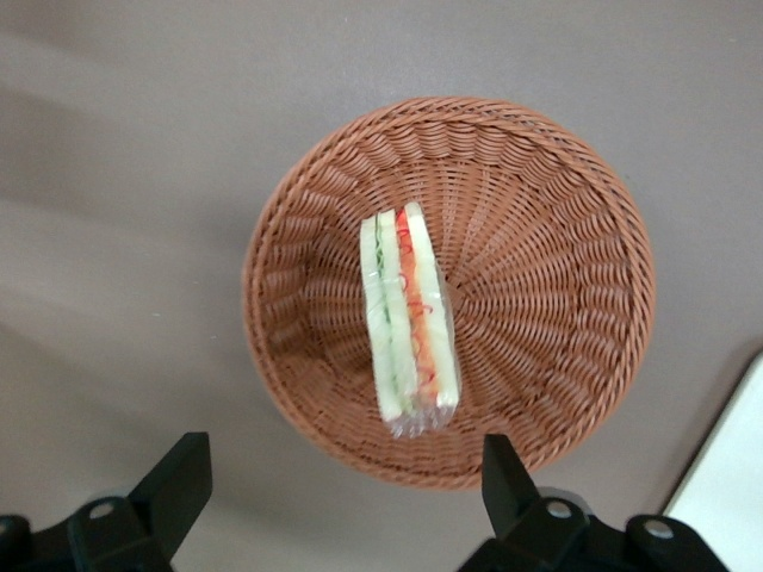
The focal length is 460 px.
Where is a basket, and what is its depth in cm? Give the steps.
Location: (549, 237)
Edge pixels: (251, 345), (645, 236)
Apparent size = √((645 - 251)² + (345 - 236)²) = 409 px
Physical size ≈ 28.9 cm
Distance = focal length × physical size / apparent size = 460 × 28.9 / 409 = 32.5 cm
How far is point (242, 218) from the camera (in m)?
0.378
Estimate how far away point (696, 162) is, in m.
0.349
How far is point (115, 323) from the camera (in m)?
0.407
